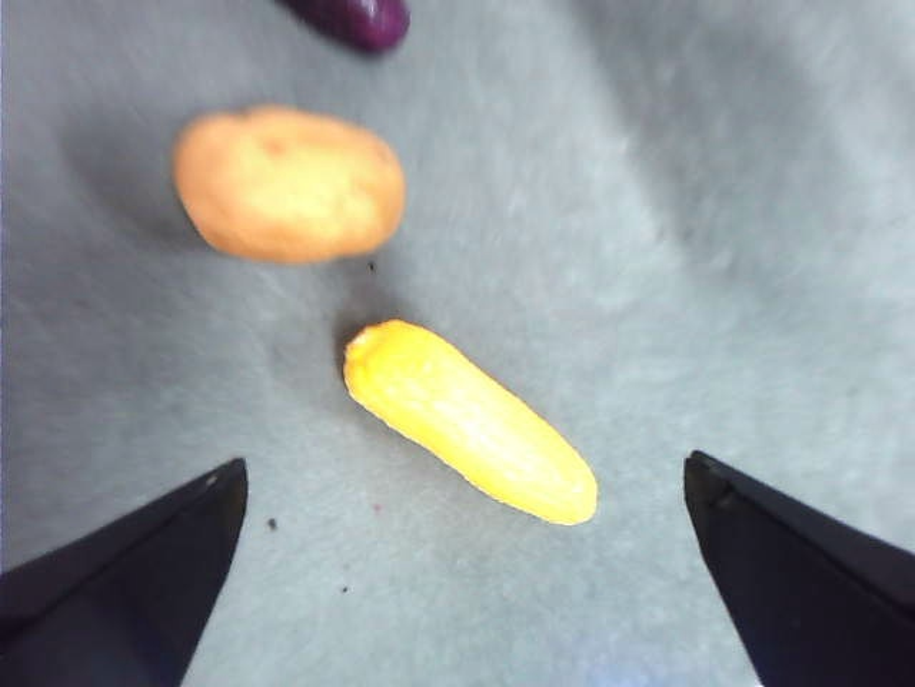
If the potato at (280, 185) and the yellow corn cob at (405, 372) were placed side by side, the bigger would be the yellow corn cob.
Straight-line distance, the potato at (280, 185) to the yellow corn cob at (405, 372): 85 millimeters.
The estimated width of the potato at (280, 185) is 61 millimeters.
